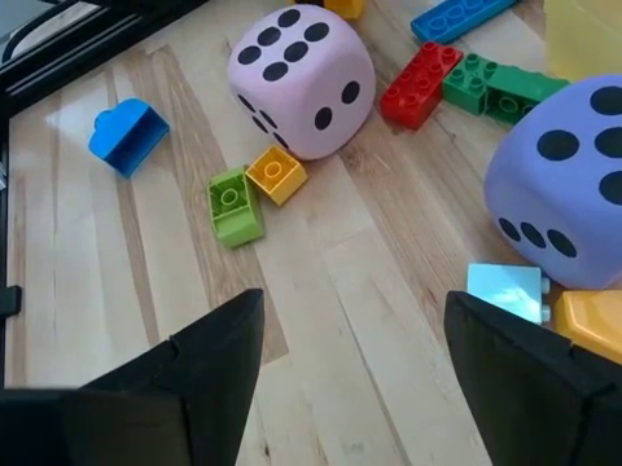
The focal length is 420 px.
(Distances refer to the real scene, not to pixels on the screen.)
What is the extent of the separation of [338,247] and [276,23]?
0.526 feet

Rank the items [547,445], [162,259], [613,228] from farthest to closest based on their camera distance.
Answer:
[162,259]
[613,228]
[547,445]

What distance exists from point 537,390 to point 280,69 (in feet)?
0.813

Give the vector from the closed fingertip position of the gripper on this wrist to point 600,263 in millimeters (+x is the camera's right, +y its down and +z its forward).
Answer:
(118, -5, 77)

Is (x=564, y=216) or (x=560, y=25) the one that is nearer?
(x=564, y=216)

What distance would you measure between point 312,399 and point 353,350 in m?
0.038

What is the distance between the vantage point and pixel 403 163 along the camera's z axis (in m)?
0.305

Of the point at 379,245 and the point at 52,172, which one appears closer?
the point at 379,245

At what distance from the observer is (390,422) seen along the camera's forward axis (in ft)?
0.776

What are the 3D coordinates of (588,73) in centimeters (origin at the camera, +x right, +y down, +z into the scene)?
(16.9, -9.7, 25.2)

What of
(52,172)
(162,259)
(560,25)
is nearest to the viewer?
(560,25)

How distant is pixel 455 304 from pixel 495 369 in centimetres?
2.1

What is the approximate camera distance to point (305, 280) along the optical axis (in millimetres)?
291

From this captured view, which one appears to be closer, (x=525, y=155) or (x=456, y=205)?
(x=525, y=155)

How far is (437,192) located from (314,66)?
11.6 cm

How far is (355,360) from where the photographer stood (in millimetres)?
257

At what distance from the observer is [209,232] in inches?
13.19

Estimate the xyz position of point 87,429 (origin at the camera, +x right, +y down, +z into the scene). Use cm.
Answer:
(-2.0, 1.8, 3.8)

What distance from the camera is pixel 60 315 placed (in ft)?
1.139

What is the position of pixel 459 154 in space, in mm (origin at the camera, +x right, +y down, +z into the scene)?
(104, -55, 294)

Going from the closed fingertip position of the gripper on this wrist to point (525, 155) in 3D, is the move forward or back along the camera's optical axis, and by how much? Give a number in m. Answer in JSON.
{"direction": "forward", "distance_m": 0.086}

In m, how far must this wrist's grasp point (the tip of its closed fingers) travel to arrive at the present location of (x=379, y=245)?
0.179

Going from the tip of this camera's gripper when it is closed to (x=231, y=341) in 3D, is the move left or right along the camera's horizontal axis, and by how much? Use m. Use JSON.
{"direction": "left", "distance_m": 0.027}

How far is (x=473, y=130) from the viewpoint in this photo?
29.9cm

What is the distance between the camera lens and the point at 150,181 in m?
0.380

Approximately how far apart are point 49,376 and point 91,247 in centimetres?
10.7

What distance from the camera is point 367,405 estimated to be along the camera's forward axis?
9.61 inches
